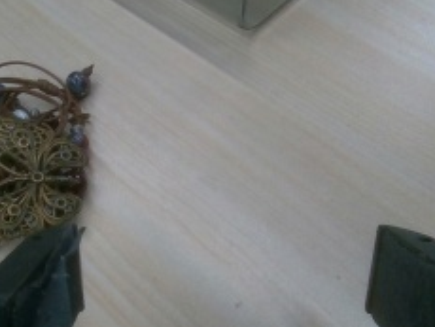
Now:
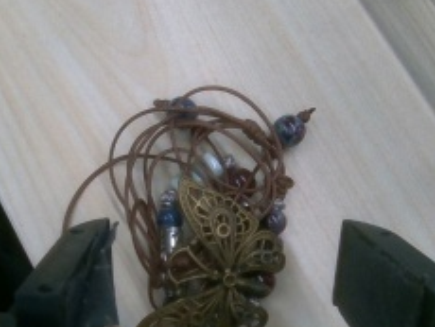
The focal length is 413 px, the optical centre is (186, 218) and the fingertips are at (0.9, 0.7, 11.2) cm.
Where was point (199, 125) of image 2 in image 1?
[3, 91]
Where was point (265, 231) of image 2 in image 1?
[61, 139]
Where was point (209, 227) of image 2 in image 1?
[11, 142]
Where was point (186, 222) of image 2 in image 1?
out of view
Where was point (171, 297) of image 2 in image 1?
out of view
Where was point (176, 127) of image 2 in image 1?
out of view
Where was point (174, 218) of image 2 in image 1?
out of view
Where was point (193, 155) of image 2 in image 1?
[4, 113]
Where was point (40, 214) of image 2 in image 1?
out of view
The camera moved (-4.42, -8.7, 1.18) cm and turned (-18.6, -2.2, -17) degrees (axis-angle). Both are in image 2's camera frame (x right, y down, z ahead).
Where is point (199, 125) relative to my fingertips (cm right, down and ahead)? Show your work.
Match in image 1: (3, 91)
Lens distortion: small
With the camera's turn undone = (3, 91) rotated by (18.6, 2.2, 17) degrees = (62, -133)
Parallax in y = -133 − 125 = -258 px
Pixels from centre = -133 − 218 = -351 px
Depth = (focal length × move down − pixels from centre × move ahead) / parallax = (413 × (-8.7) − (-351) × 1.18) / (-258) = (-3593.1 − (-414.18)) / (-258) = -3178.92 / (-258) = 12.3 cm
Right of the camera = (x − centre x) × depth / focal length = (199 − 186) × 12.3 / 413 = 0.4 cm
Down from the camera = (y − centre y) × depth / focal length = (125 − 218) × 12.3 / 413 = -2.8 cm
Offset = (right, down, depth) − fingertips = (0.4, -2.8, 12.3) − (0.9, 0.7, 11.2) = (-0.5, -3.5, 1.1) cm
Between the fingers? no
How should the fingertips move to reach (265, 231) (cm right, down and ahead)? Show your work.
Match in image 1: (61, 139)
Lens distortion: small
With the camera's turn undone = (61, 139) rotated by (18.6, 2.2, 17) degrees = (115, -49)
Parallax in y = -49 − 231 = -280 px
Pixels from centre = -49 − 218 = -267 px
Depth = (focal length × move down − pixels from centre × move ahead) / parallax = (413 × (-8.7) − (-267) × 1.18) / (-280) = (-3593.1 − (-315.06)) / (-280) = -3278.04 / (-280) = 11.7 cm
Right of the camera = (x − centre x) × depth / focal length = (265 − 186) × 11.7 / 413 = 2.2 cm
Down from the camera = (y − centre y) × depth / focal length = (231 − 218) × 11.7 / 413 = 0.4 cm
Offset = (right, down, depth) − fingertips = (2.2, 0.4, 11.7) − (0.9, 0.7, 11.2) = (1.3, -0.3, 0.5) cm
Between the fingers? maybe
